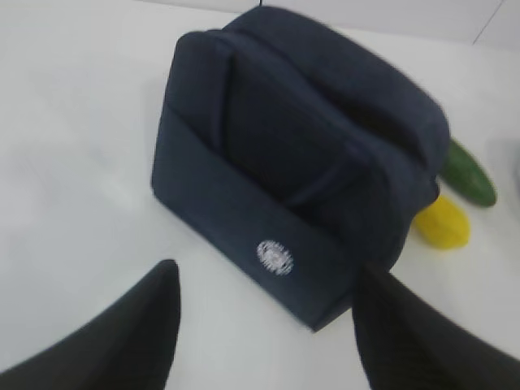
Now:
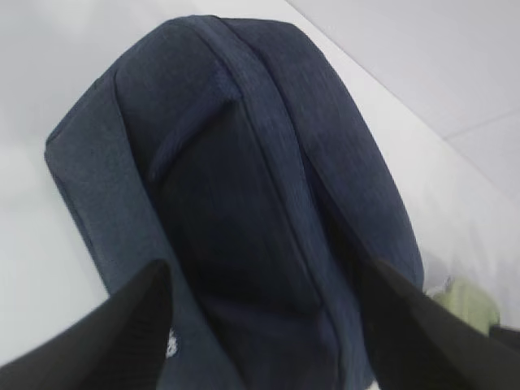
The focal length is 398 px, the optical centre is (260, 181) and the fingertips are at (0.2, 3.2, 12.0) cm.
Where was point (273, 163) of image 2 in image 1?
[273, 75]
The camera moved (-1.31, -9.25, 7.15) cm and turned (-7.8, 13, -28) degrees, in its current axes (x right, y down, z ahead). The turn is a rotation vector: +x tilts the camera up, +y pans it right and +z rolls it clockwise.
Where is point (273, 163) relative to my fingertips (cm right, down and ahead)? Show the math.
Match in image 1: (273, 75)
Lens distortion: small
Corrected for the turn = (273, 75) rotated by (7.8, -13, 28) degrees = (249, 13)
Parallax in y = 13 - 163 = -150 px
Pixels from centre = 13 - 181 = -168 px
Depth = (focal length · move down - pixels from centre · move ahead) / parallax = (398 · (-9.25) - (-168) · 7.15) / (-150) = (-3681.5 - (-1201.2)) / (-150) = -2480.3 / (-150) = 16.5 cm
Right of the camera = (x - centre x) · depth / focal length = (273 - 260) · 16.5 / 398 = 0.5 cm
Down from the camera = (y - centre y) · depth / focal length = (163 - 181) · 16.5 / 398 = -0.7 cm
From the fingertips = (right, down, depth) - fingertips = (0.5, -0.7, 16.5) - (0.2, 3.2, 12.0) = (0.3, -3.9, 4.5) cm
Between the fingers? no
